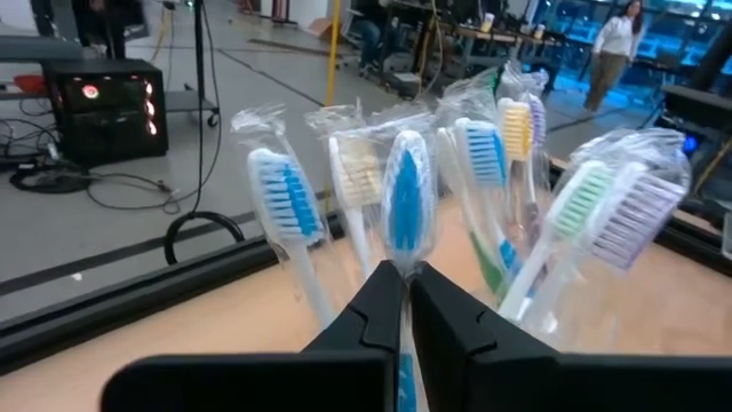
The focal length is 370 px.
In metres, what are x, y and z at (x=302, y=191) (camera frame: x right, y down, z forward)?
(-0.020, -0.005, 0.111)

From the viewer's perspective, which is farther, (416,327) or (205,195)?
(205,195)

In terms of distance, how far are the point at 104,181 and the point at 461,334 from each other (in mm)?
2085

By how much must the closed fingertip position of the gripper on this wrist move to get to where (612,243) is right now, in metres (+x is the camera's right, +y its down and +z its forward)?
(0.063, -0.009, 0.000)

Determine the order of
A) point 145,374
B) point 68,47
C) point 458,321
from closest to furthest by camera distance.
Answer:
point 145,374 < point 458,321 < point 68,47

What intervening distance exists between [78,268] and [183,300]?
1367 millimetres

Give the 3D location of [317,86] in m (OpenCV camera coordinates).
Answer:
(-0.480, -1.148, 3.448)

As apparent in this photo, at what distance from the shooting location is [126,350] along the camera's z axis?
220 mm

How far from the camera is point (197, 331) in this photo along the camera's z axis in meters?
0.24

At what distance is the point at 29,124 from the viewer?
189.7 cm

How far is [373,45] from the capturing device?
393.0 cm

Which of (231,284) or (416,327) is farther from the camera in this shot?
(231,284)

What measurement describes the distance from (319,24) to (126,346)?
521.4cm

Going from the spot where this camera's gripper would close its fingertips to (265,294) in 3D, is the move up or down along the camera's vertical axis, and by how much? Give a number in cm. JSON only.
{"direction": "down", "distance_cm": 4.4}

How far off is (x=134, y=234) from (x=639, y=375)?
1733mm

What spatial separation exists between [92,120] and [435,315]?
230.8cm

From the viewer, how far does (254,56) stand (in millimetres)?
3918

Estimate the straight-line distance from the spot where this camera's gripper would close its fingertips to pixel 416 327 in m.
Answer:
0.02

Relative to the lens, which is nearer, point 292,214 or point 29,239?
point 292,214

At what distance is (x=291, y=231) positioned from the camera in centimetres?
11.1

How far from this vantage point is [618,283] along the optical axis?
1.207 feet

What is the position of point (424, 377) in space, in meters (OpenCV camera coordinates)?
(0.013, 0.039, 0.087)

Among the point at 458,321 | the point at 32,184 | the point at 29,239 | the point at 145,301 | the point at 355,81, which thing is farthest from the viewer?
the point at 355,81

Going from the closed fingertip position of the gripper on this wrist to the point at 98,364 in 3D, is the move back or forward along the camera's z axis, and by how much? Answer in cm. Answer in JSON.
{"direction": "forward", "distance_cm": 10.1}

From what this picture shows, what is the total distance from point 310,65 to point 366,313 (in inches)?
168.61

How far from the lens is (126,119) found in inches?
76.89

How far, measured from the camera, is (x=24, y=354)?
0.20 meters
